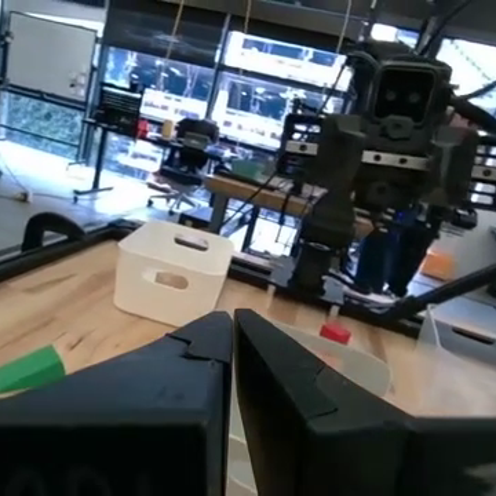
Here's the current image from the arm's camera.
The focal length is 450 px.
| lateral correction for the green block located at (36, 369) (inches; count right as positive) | -5.7 |
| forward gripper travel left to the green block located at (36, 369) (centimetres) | 23.1 |
